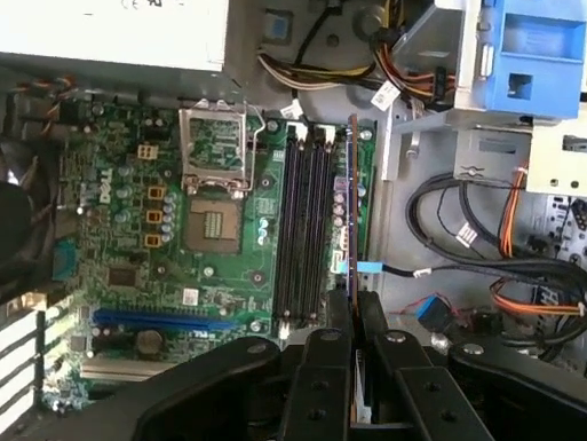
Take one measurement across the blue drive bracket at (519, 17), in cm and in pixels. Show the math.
Actual size ≈ 4.5 cm
Edges: (481, 13), (586, 24)
Size in pixels = √((586 - 481)² + (24 - 13)²) = 106 px
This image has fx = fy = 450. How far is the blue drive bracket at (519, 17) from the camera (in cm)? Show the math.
Depth = focal length · actual size / size in pixels = 450 · 4.5 / 106 = 19.1 cm
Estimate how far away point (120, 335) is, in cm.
35.0
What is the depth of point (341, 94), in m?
0.356
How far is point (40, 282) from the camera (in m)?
0.286
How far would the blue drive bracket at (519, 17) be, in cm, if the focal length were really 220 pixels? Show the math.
Depth = focal length · actual size / size in pixels = 220 · 4.5 / 106 = 9.3 cm
